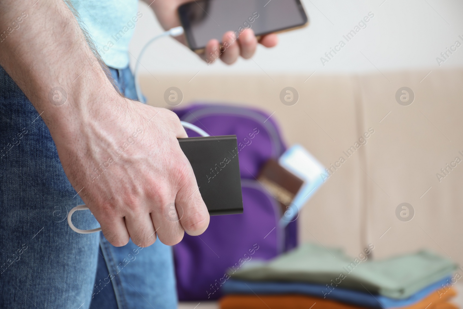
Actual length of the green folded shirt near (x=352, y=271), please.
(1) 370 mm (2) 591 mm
(1) 370 mm
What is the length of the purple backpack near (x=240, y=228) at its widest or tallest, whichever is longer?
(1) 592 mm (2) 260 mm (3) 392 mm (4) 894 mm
(3) 392 mm
